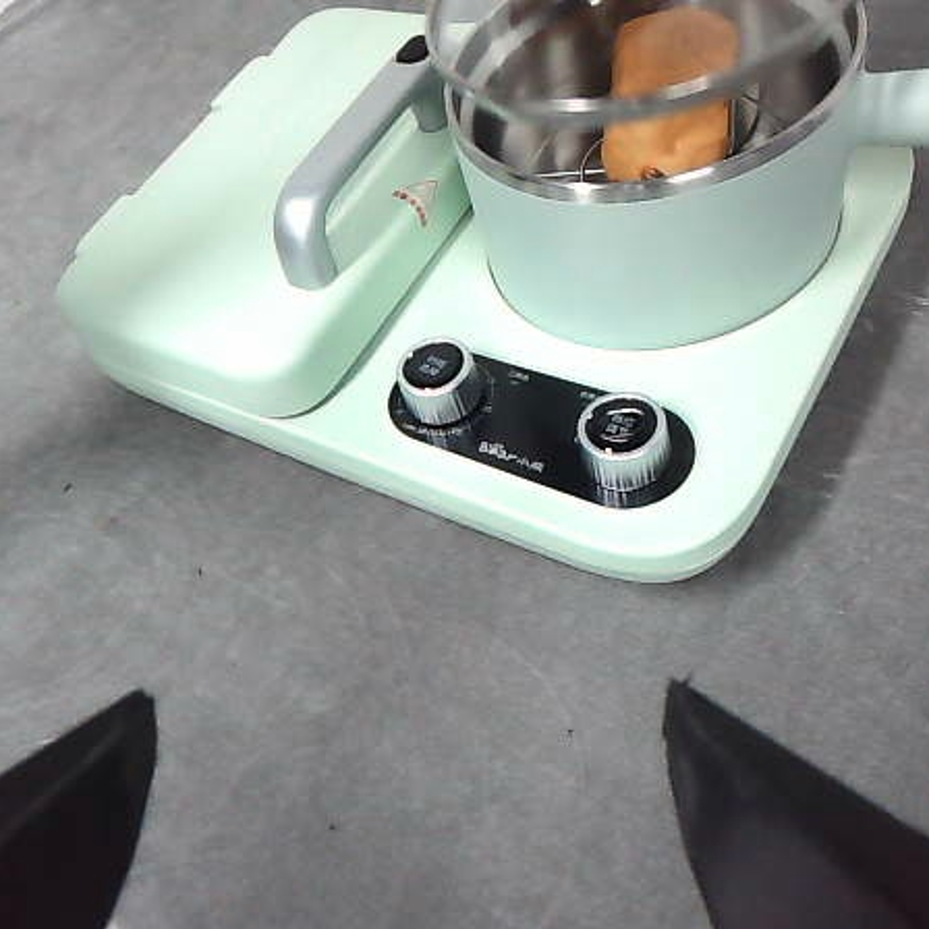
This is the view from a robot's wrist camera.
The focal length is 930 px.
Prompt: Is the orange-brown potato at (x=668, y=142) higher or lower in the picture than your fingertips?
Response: Higher.

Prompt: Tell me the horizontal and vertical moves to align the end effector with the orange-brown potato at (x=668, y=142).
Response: Right by 9.8 cm, up by 6.8 cm.

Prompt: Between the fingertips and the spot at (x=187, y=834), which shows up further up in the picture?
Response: The fingertips.

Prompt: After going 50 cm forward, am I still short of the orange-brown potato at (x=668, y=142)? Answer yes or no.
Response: No.

